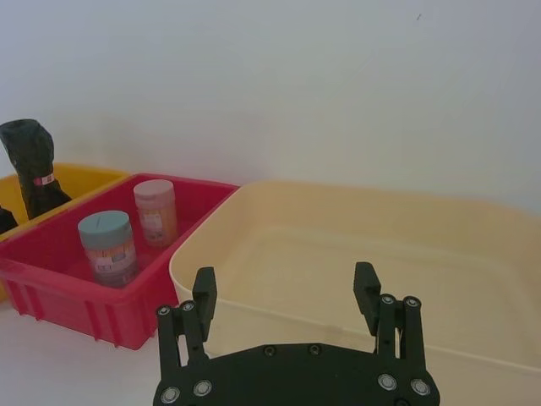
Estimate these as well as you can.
What's the camera's distance to point (409, 123)?
Options: 15 inches | 30 inches
15 inches
What's the camera's distance to the garbage bag near (30, 161)?
Options: 16 inches | 8 inches
16 inches
What's the camera's distance to point (439, 313)?
Options: 6 inches | 13 inches
13 inches
